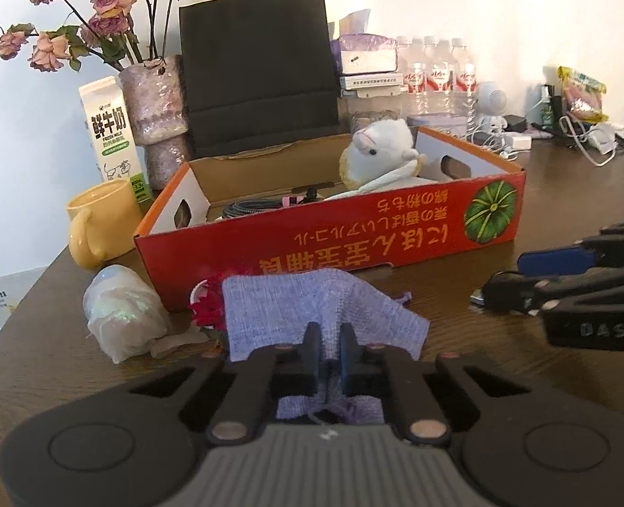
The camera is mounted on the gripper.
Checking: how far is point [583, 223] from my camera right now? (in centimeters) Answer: 29.6 centimeters
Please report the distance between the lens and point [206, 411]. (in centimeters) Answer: 7.4 centimeters
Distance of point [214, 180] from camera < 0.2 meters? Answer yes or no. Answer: no
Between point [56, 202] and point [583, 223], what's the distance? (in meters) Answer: 1.035 meters
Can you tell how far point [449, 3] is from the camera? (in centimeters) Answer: 55.0 centimeters
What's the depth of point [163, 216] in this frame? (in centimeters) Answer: 28.8 centimeters
